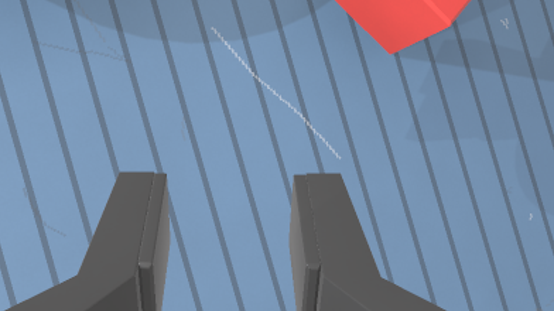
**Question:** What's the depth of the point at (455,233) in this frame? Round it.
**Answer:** 23 cm.

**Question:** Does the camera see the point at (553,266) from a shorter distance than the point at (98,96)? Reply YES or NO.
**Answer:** NO.

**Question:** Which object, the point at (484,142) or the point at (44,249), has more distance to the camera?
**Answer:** The point at (484,142).

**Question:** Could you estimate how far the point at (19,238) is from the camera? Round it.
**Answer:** 18 cm.

